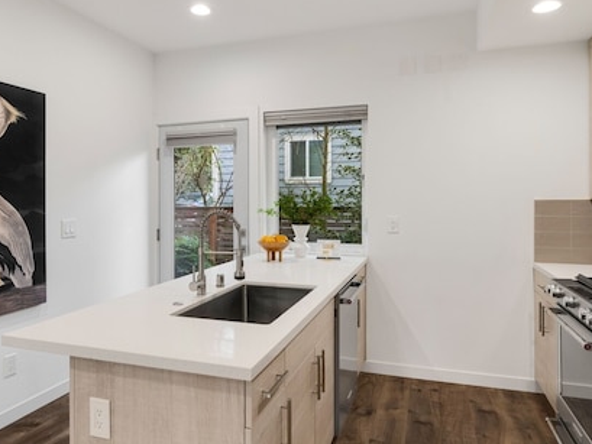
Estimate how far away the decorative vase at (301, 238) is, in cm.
330.1
